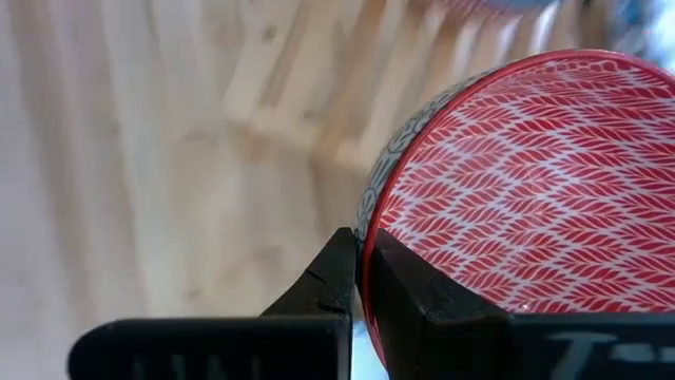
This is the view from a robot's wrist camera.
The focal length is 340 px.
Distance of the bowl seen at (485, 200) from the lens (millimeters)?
144
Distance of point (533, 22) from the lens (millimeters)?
452
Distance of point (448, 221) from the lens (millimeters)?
142
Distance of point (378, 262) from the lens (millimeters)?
86
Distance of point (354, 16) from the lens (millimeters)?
402
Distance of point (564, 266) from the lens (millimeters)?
149
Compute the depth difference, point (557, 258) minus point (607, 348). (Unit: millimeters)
112
